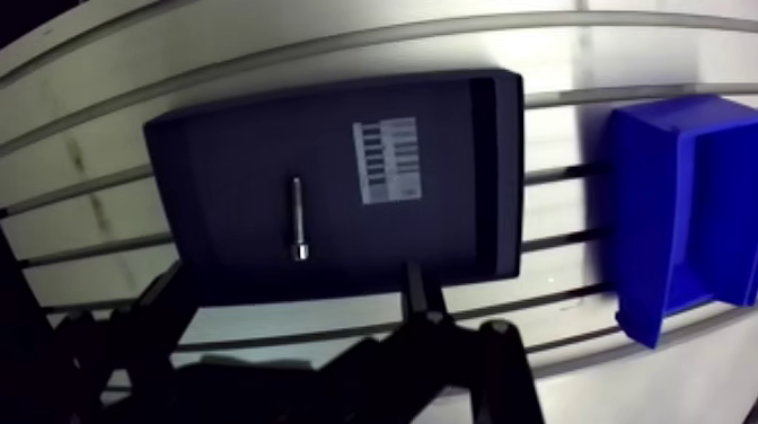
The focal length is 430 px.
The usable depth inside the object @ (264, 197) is 2.3 cm.
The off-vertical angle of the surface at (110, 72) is 90°.
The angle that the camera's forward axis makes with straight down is 24°.
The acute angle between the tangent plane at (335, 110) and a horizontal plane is 1°.
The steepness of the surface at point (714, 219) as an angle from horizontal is 82°.
